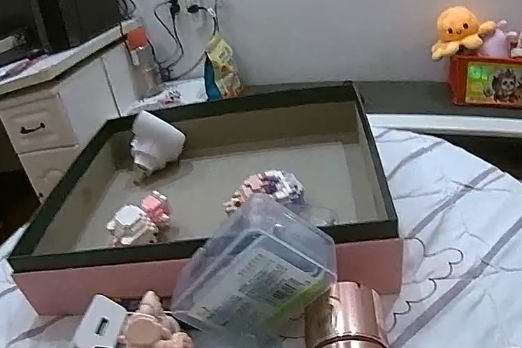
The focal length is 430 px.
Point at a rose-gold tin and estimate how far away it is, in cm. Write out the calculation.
Pixel: (348, 341)
Opposite edges: (305, 343), (385, 339)
Span in pixels = sqrt((385 - 305)**2 + (343 - 339)**2) = 80 px
Actual span ~ 4.1 cm
Distance from the camera = focal length * actual span / span in pixels = 430 * 4.1 / 80 = 22.0 cm
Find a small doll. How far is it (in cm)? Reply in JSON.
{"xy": [158, 334], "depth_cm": 20.4}
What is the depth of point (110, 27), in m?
1.290
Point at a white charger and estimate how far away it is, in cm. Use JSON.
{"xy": [100, 330], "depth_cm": 22.8}
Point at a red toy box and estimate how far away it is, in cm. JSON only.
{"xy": [504, 82], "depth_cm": 112.2}
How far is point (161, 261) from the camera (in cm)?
26.1
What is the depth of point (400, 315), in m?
0.262
